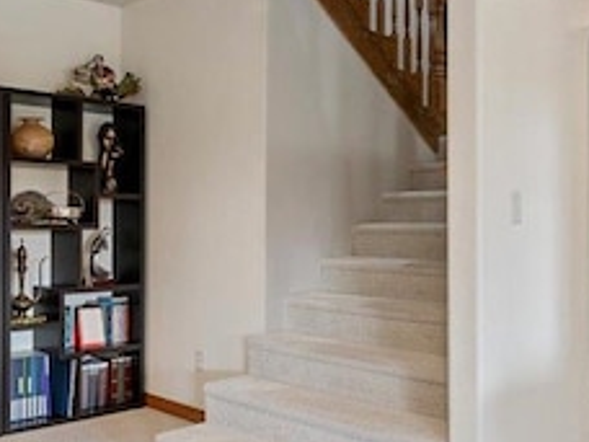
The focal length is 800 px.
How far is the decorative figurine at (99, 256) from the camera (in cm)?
467.6
